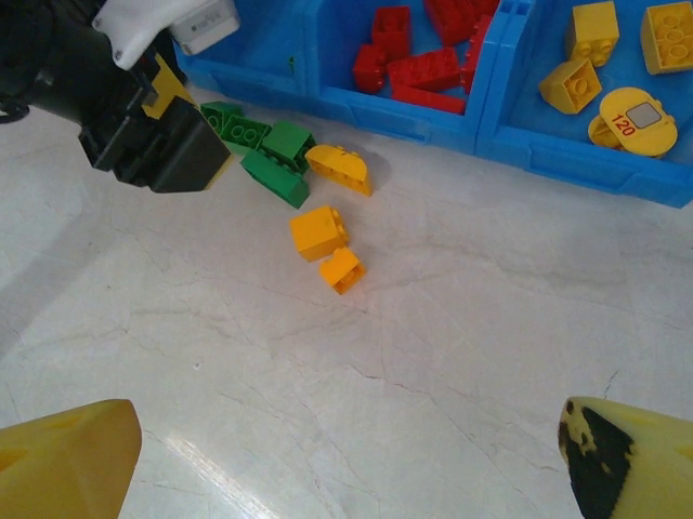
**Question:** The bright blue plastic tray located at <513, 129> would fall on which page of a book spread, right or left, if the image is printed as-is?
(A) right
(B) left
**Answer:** A

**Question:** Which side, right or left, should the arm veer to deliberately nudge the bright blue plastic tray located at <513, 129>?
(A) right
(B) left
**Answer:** A

